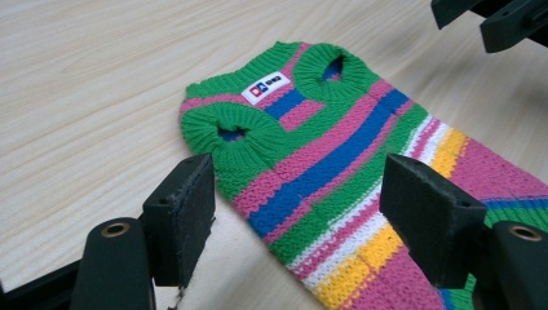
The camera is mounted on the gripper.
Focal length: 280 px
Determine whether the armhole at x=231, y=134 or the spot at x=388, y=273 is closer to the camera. Pretty sure it's the spot at x=388, y=273.
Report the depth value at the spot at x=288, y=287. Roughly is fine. Approximately 14 cm.
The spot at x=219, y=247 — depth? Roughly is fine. Somewhere near 15 cm.
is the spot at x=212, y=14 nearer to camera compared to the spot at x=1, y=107 no
